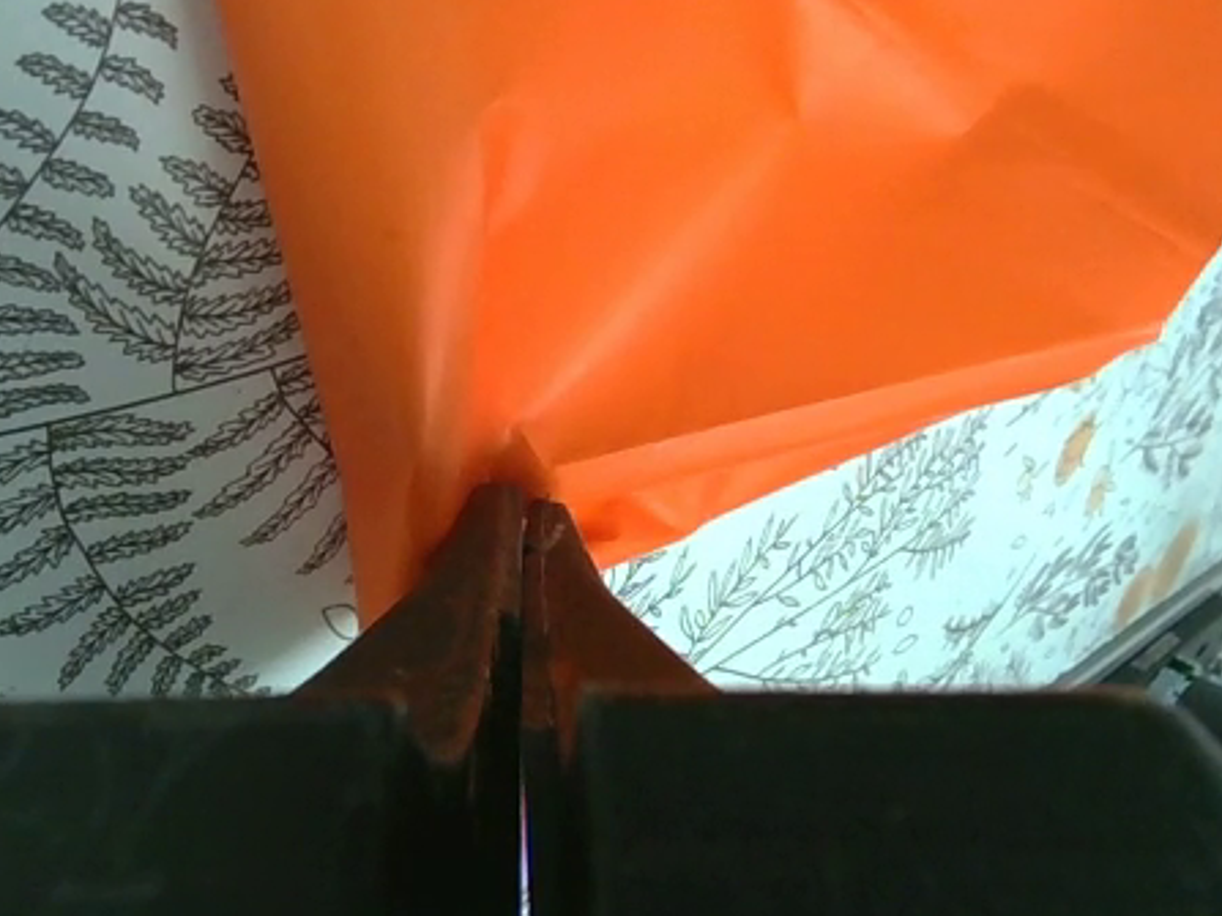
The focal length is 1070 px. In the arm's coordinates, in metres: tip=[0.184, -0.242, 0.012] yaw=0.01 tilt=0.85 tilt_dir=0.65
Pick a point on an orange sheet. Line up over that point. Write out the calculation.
Orange sheet: pixel (750, 97)
Spot straight below the gripper: (500, 502)
Error right in the image ~ 0.050 m
Error up in the image ~ 0.052 m
Image right, in the arm's axes = (cos(yaw), sin(yaw)) = (cos(0.01), sin(0.01)) = (1.000, 0.010)
Image up, in the arm's axes = (-sin(yaw), cos(yaw)) = (-0.010, 1.000)
Move = error right * image right + error up * image up = 0.050 * (1.000, 0.010) + 0.052 * (-0.010, 1.000) = (0.049, 0.052) m
New position = tip + move = (0.184, -0.242) + (0.049, 0.052) = (0.233, -0.190) m
Length of the move = sqrt(0.049**2 + 0.052**2) = 0.071 m
Already lined up (within 0.02 m)? 0.071 >= 0.02, so no
